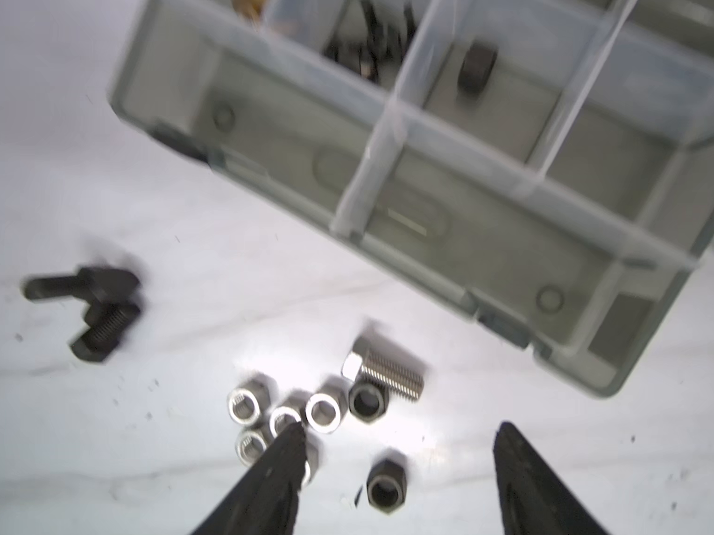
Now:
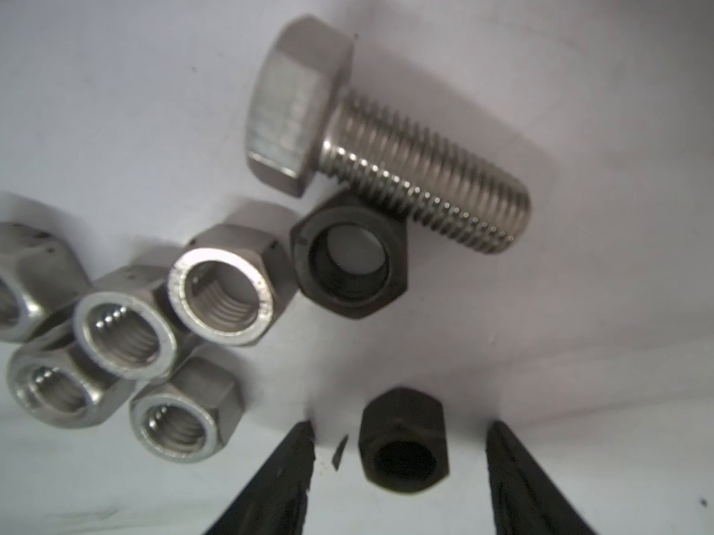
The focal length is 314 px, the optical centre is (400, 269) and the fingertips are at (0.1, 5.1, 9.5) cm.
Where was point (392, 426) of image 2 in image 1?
[379, 473]
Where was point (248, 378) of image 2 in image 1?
[322, 452]
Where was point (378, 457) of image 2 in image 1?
[373, 490]
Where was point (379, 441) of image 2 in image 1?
[374, 482]
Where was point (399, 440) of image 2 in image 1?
[382, 480]
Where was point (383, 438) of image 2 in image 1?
[375, 480]
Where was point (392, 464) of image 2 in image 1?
[379, 495]
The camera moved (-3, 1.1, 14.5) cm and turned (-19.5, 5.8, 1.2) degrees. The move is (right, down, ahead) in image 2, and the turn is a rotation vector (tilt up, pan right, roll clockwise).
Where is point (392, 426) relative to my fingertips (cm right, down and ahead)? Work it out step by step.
Same point in image 1: (379, 473)
Lens distortion: small, but non-square pixels can throw off triangulation
Depth ≈ 8.0 cm
Right of the camera ≈ -0.2 cm
Down from the camera ≈ 3.7 cm
From the fingertips = (right, down, depth) − fingertips = (-0.2, 3.7, 8.0) − (0.1, 5.1, 9.5) = (-0.3, -1.4, -1.5) cm
Would the fingertips close on that exact spot? no
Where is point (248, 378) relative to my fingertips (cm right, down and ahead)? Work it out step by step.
Same point in image 1: (322, 452)
Lens distortion: small
With the camera's turn undone = (322, 452) rotated by (19.5, -5.8, -1.2) degrees = (302, 333)
Disparity in x = 302 − 248 = 54 px
Pixels from centre = 302 − 400 = -98 px
Depth = (focal length × move right − pixels from centre × move ahead) / disparity = (314 × (-3) − (-98) × 14.5) / 54 = (-942 − (-1421)) / 54 = 479 / 54 = 8.9 cm
Right of the camera ≈ -4.3 cm
Down from the camera ≈ 2.9 cm
From the fingertips = (right, down, depth) − fingertips = (-4.3, 2.9, 8.9) − (0.1, 5.1, 9.5) = (-4.4, -2.2, -0.6) cm
Would the fingertips close on that exact spot? no
